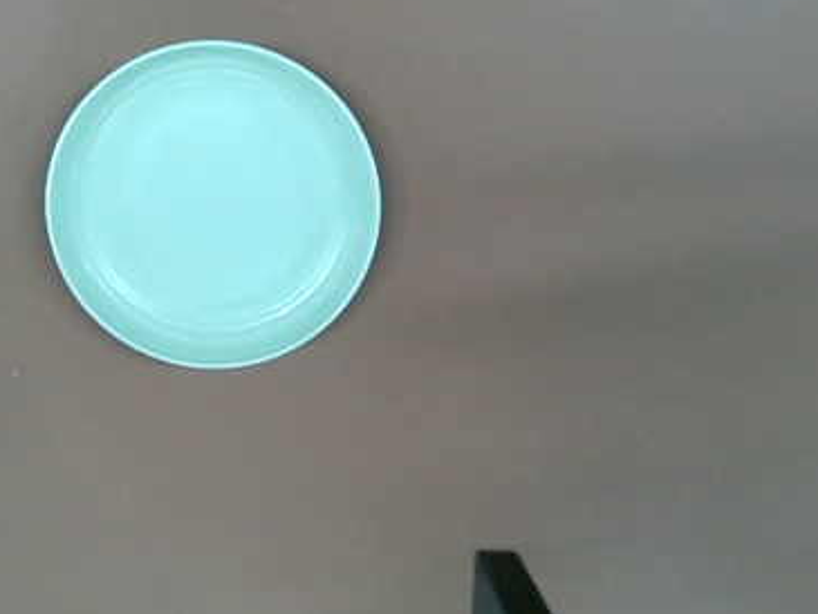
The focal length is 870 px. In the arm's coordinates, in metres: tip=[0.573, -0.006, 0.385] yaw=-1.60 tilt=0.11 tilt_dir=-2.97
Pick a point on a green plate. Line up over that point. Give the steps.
Green plate: at (214, 205)
Where the gripper would land: (246, 216)
Error right in the picture ≈ -0.019 m
Error up in the picture ≈ 0.007 m
Picture right, in the arm's axes = (cos(yaw), sin(yaw)) = (cos(-1.60), sin(-1.60)) = (-0.029, -1.000)
Picture up, in the arm's axes = (-sin(yaw), cos(yaw)) = (1.000, -0.029)
Move = error right * picture right + error up * picture up = -0.019 * (-0.029, -1.000) + 0.007 * (1.000, -0.029) = (0.008, 0.019) m
New position = tip + move = (0.573, -0.006) + (0.008, 0.019) = (0.581, 0.013) m
Distance to move = sqrt(0.008^2 + 0.019^2) = 0.021 m
Lined up already (within 0.02 m)? 0.021 >= 0.02, so no
